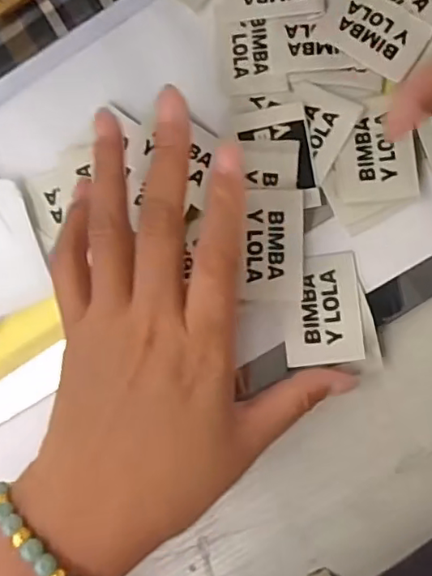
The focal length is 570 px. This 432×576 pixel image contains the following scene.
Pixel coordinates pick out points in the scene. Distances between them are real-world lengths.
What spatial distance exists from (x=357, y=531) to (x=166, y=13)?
0.877 ft

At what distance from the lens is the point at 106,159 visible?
236 mm

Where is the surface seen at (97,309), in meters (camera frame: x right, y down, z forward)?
(-0.048, 0.008, 0.235)

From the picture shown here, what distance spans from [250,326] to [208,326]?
0.042m

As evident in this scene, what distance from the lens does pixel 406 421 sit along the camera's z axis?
0.269 metres

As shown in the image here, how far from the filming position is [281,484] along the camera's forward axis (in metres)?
0.277

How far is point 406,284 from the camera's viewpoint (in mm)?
255

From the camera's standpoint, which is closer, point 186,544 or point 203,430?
point 203,430

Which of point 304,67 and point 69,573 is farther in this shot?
point 304,67

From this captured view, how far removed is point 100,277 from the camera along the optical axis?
0.233 meters

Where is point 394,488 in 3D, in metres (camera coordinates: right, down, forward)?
(0.083, 0.093, 0.270)

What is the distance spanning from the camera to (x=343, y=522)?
273 mm

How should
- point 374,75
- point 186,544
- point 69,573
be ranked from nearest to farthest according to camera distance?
point 69,573
point 374,75
point 186,544

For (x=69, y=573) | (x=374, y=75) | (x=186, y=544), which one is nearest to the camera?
(x=69, y=573)

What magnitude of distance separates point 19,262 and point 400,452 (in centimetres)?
20.2

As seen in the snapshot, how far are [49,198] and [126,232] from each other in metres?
0.072

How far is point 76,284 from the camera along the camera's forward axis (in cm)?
23.9

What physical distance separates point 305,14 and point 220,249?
13.4 cm

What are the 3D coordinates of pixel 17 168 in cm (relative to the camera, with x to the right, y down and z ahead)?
(-10.0, -6.1, 28.9)

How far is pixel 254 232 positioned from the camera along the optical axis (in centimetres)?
25.7

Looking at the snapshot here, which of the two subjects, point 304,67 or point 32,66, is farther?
point 32,66

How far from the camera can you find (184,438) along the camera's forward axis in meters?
0.223

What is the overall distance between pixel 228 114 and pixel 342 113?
2.13 inches
